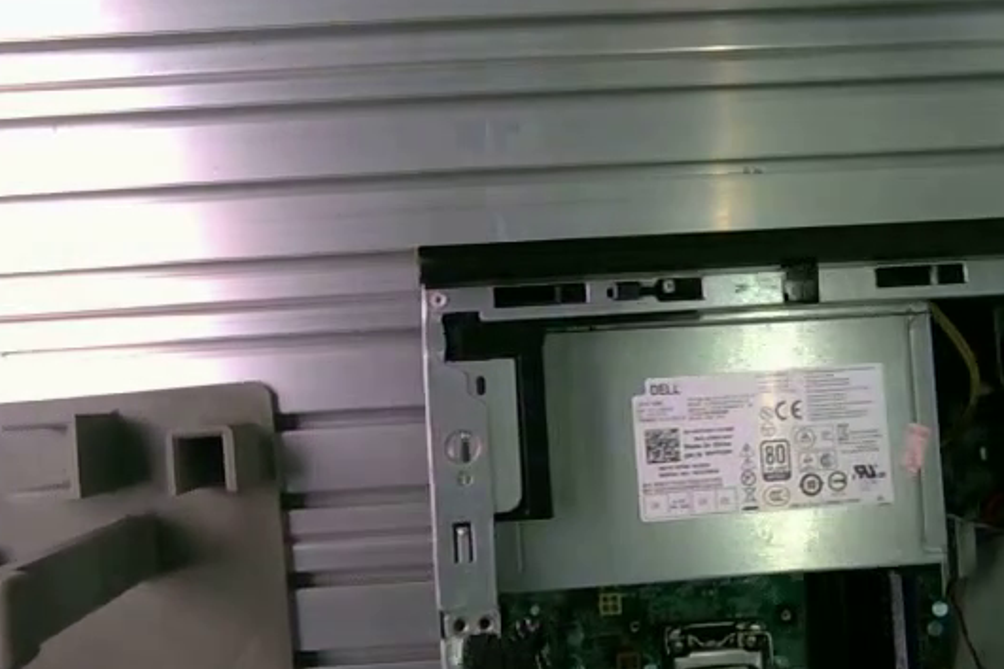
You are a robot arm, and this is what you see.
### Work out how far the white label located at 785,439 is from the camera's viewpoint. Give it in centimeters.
It's about 22.4 centimeters away.

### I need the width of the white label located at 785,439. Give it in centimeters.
Around 4.1 centimeters across.

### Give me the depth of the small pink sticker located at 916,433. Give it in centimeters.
Close to 22.5 centimeters.

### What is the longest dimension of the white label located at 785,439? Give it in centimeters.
Somewhere around 7.8 centimeters.

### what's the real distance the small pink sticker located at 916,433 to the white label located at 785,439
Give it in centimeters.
About 4.0 centimeters apart.

